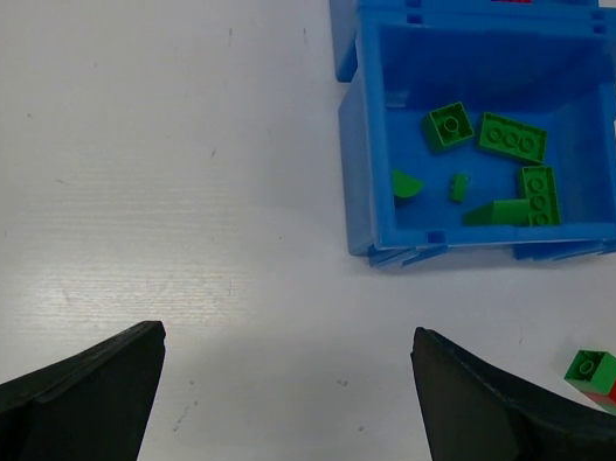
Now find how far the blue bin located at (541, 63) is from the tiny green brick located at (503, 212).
Looks like 11.3 cm.

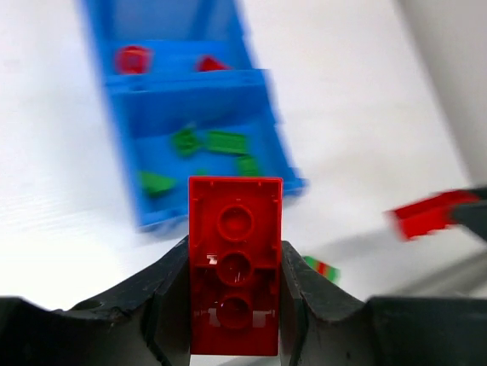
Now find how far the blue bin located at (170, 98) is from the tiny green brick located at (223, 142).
Looks like 12.2 cm.

